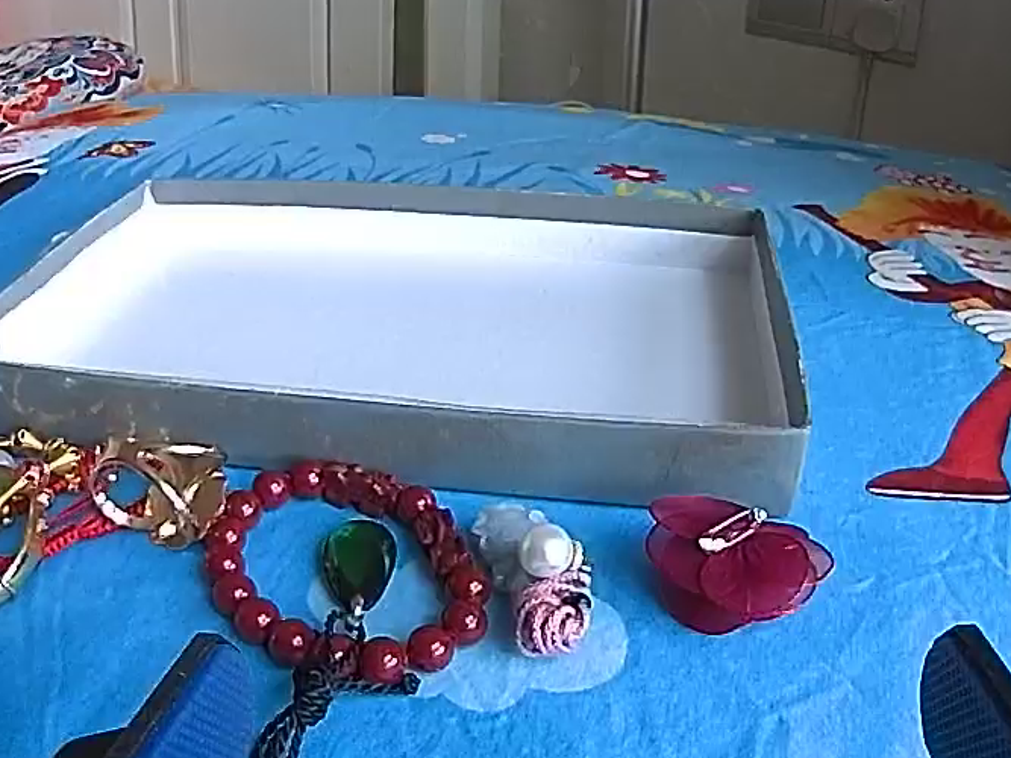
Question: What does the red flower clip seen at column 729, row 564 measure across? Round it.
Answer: 4 cm

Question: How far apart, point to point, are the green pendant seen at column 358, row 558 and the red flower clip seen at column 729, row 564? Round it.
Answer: 10 cm

